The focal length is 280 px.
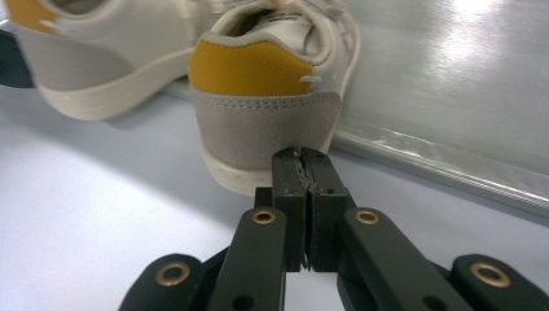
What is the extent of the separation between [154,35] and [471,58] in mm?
204

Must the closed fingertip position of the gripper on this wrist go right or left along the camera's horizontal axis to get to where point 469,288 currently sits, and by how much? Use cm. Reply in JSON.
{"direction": "right", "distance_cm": 2.8}

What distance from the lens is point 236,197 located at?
15.3cm

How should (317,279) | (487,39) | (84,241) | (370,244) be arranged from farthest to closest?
(487,39)
(84,241)
(317,279)
(370,244)

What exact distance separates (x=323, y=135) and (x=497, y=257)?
97 millimetres

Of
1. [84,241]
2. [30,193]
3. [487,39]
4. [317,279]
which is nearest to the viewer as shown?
[317,279]

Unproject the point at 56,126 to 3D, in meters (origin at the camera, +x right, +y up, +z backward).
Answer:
(-0.153, 0.020, -0.196)

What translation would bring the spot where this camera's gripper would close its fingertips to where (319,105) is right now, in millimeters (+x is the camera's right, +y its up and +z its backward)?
(6, 23, 19)

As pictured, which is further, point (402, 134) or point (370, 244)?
point (402, 134)

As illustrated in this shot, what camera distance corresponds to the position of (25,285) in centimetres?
13.8

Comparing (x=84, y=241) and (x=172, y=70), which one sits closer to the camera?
(x=84, y=241)

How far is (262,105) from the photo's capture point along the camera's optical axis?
0.089 meters

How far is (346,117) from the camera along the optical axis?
0.568ft

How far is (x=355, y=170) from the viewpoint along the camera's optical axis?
154 mm

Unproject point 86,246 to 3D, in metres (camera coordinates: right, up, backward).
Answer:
(-0.098, -0.048, -0.146)

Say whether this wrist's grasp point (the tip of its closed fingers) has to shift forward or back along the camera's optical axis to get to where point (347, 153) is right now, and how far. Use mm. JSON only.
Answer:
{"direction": "forward", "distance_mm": 48}

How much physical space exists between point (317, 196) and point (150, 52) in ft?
0.466

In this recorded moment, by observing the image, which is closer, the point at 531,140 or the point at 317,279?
the point at 317,279

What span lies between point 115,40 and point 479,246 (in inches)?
8.09

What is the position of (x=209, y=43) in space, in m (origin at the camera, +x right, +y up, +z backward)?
(-0.019, 0.033, -0.082)

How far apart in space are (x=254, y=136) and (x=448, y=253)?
0.104 meters

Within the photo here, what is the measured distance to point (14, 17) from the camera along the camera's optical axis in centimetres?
13.2

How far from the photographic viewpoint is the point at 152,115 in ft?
0.630

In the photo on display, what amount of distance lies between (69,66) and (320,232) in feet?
0.509

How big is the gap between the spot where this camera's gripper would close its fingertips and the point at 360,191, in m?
0.052

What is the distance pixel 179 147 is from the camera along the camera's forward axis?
175 millimetres

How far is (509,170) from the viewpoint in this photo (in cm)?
14.3
